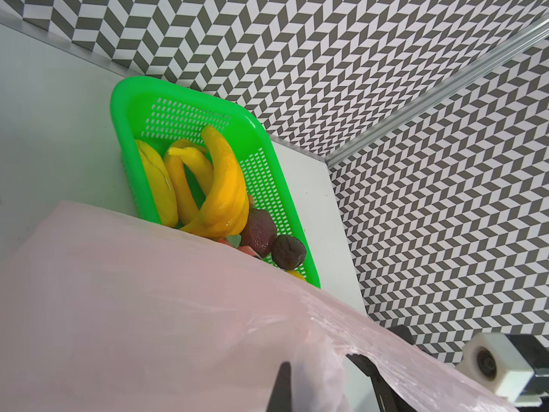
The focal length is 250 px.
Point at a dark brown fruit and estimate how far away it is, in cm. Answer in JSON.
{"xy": [289, 249], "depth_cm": 42.7}
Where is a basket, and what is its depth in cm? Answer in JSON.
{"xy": [160, 112], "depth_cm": 37.2}
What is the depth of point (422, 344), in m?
0.726
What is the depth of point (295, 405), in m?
0.070
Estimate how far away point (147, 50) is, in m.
0.414
